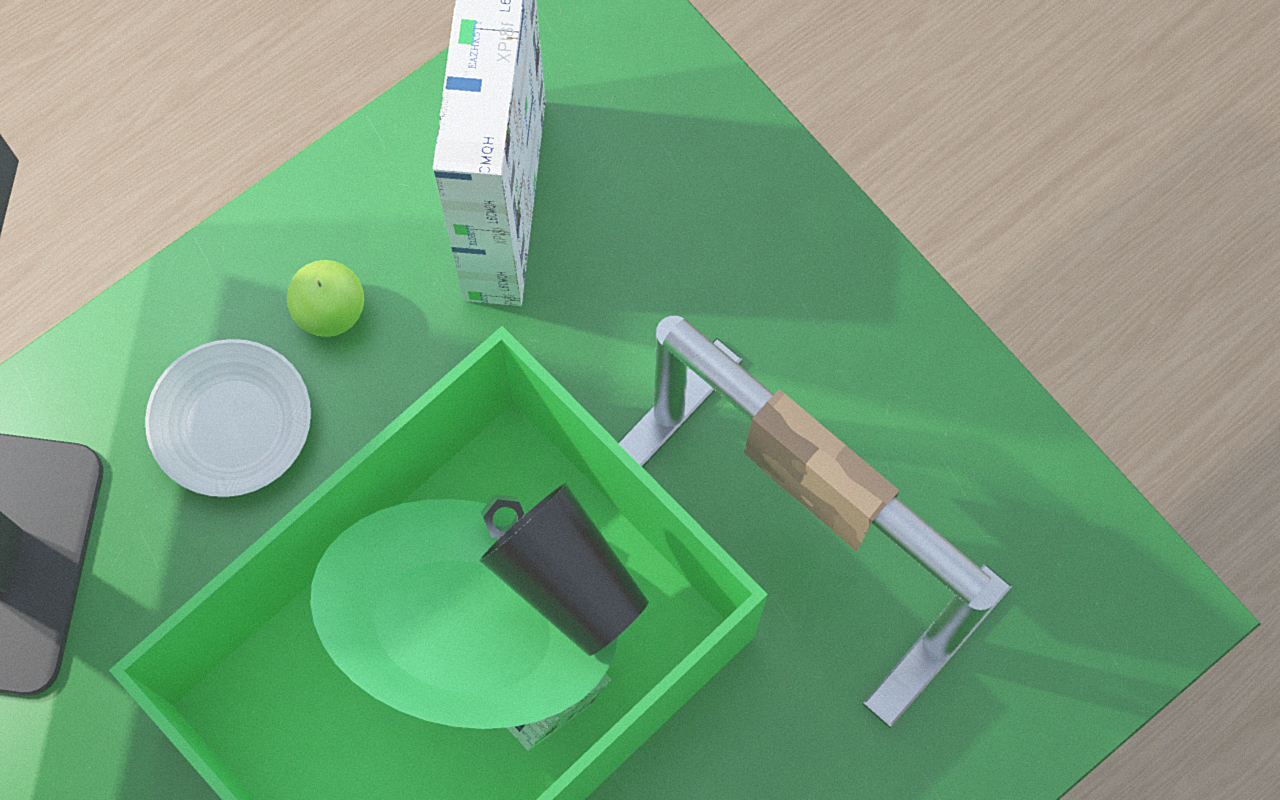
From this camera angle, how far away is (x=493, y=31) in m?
1.521

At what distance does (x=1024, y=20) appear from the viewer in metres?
2.885

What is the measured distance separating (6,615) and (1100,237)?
1.683 m

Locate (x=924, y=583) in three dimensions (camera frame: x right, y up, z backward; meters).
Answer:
(0.242, -0.156, -1.678)

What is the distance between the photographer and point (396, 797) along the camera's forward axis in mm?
1618

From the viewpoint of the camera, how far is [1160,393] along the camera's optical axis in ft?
8.892

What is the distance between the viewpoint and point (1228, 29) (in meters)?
2.882

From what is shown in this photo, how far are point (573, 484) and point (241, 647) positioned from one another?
0.312 m

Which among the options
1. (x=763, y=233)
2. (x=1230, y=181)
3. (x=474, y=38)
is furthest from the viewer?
(x=1230, y=181)

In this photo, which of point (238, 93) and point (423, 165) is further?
point (238, 93)

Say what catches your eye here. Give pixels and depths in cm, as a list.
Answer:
- nut (497, 505): 159.8 cm
- plate (228, 417): 171.6 cm

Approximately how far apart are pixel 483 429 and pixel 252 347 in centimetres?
21.4

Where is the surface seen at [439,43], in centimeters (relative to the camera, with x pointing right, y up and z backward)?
(-29.2, 51.9, -286.9)

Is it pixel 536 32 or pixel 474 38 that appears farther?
pixel 536 32

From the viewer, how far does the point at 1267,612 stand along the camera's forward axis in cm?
261.8

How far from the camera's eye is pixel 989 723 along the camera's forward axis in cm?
164.2

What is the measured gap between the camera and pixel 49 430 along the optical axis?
1716 millimetres

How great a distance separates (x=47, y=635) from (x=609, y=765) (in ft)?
1.601
